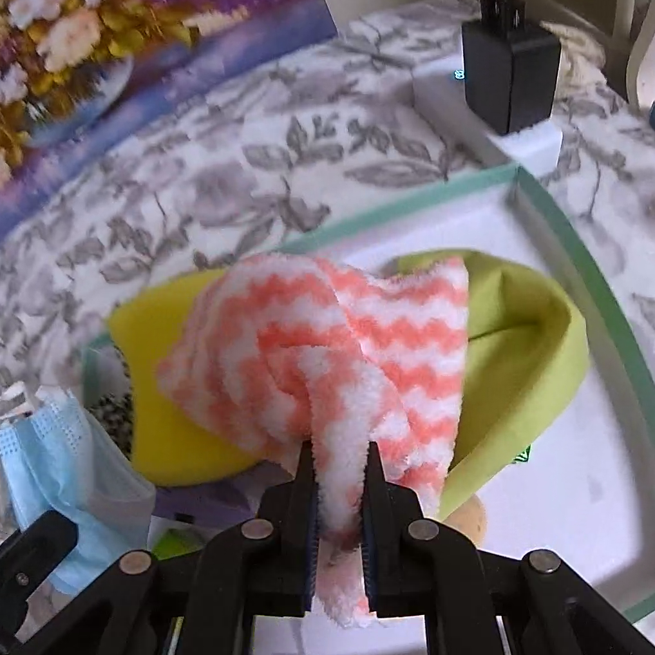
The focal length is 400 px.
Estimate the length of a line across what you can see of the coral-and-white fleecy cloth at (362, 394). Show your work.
Real size ≈ 10.3 cm
Endpoints: (259, 256), (439, 497)
Size in the image = √((439 − 259)² + (497 − 256)²) = 301 px
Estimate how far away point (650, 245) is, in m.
0.177
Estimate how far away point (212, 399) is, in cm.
13.3
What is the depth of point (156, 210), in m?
0.293
